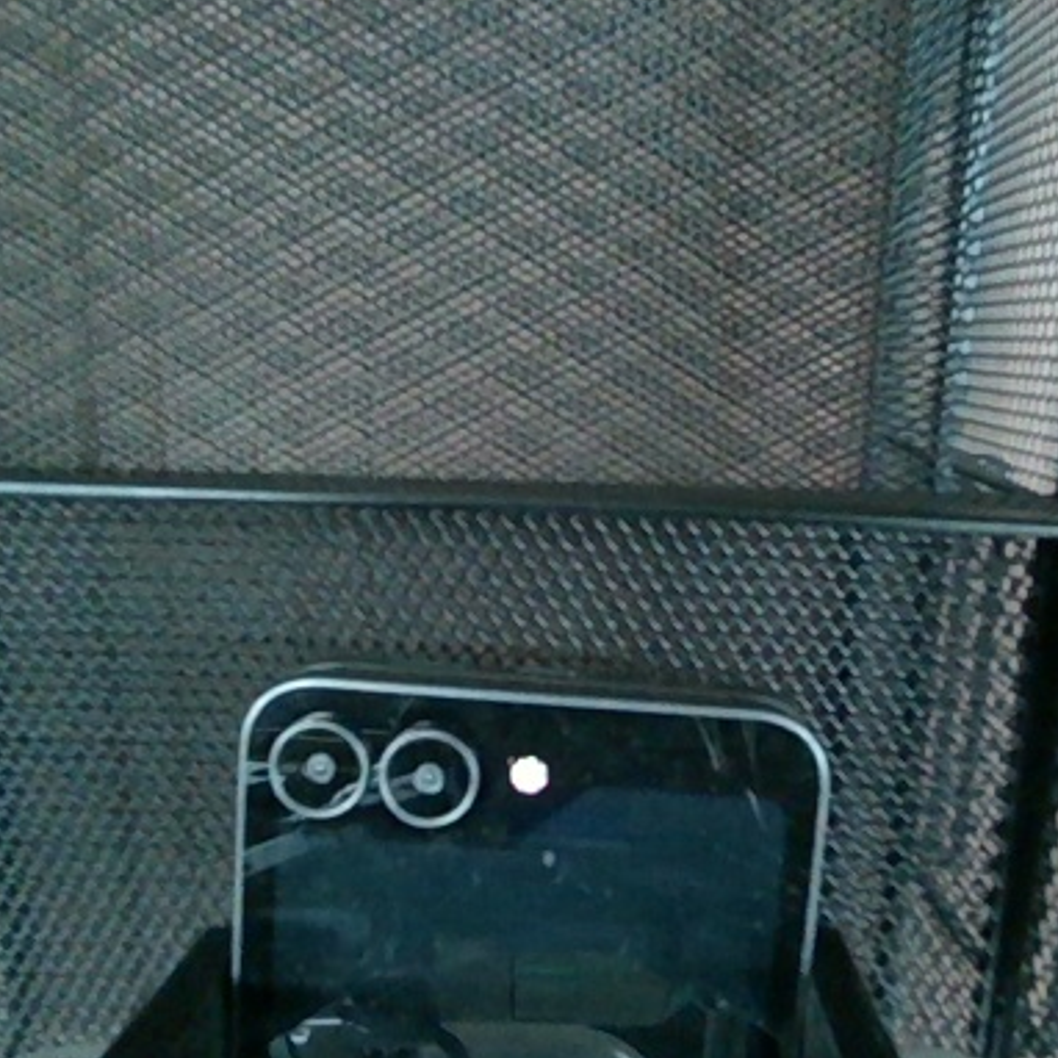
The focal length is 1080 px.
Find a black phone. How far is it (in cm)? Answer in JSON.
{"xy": [524, 923], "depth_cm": 13.6}
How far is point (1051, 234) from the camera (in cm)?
16.4
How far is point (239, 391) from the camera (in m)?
0.275
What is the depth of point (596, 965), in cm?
13.6
